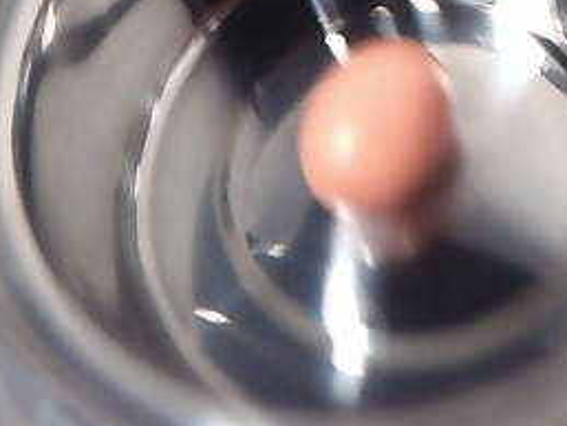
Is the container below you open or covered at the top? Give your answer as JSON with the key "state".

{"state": "open"}

Verify: pixel (486, 171) has smaller depth from the camera than the egg at pixel (376, 131). (yes/no)

No.

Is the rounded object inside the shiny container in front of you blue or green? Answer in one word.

Brown

distance camera pixel (126, 268)

298 mm.

Work out which of pixel (9, 424) and pixel (433, 91) is closer to the camera.

Pixel (433, 91).

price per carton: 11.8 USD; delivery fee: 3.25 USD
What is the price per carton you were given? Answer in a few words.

11.8 USD per carton

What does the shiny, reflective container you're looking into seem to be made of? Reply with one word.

Metal

